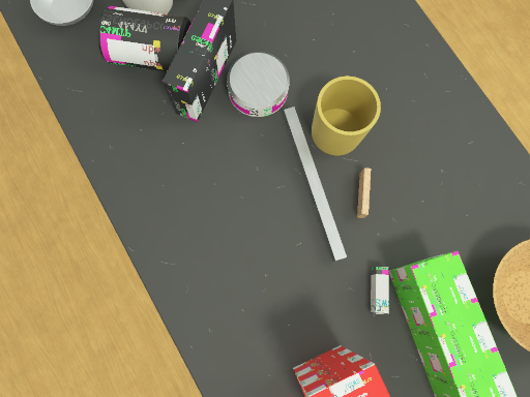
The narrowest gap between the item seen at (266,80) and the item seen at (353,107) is 4.7 centimetres.
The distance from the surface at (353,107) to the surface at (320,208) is 14.7 centimetres.
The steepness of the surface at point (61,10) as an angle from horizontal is 0 degrees.
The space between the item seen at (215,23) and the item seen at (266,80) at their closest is 1.6 centimetres.
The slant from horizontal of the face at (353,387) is 0 degrees.
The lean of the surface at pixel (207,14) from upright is 90 degrees.
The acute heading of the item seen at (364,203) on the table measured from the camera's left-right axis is 84 degrees.
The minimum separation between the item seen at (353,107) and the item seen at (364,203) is 3.1 centimetres.
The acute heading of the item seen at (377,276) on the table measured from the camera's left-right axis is 86 degrees.
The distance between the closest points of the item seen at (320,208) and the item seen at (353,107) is 1.3 centimetres.
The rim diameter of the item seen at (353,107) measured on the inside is 6.8 centimetres.
